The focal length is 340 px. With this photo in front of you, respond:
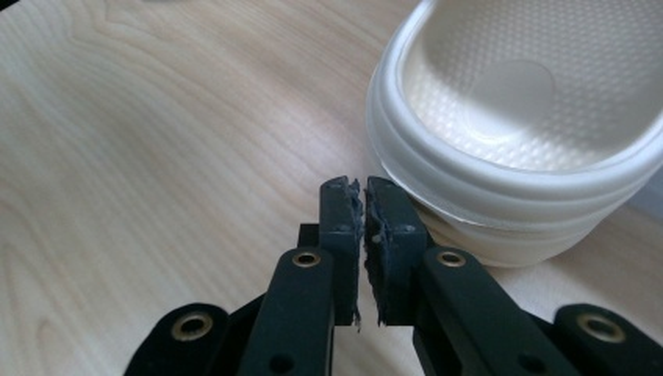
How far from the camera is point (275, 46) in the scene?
0.20 metres

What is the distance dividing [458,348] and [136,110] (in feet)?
0.67

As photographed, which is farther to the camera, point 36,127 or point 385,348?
point 36,127

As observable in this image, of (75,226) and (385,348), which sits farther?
(75,226)

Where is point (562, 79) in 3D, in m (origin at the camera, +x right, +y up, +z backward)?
(0.063, 0.029, -0.091)

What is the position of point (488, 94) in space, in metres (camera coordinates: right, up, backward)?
(0.044, 0.026, -0.093)

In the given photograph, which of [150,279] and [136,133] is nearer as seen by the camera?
[150,279]

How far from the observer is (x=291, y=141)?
6.58 inches

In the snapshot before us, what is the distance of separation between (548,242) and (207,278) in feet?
0.40

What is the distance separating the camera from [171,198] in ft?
0.53

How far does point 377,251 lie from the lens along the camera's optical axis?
0.08 metres

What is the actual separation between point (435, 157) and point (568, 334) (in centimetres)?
4.1

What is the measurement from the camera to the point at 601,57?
8.9 centimetres

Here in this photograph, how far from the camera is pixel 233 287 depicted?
0.450 ft

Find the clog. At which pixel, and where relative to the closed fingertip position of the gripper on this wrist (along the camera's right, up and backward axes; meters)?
(516, 157), offset (0.039, 0.014, 0.025)

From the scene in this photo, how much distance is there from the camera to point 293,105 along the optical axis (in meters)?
0.18

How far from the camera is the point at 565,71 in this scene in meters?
0.09

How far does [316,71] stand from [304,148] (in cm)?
5.1
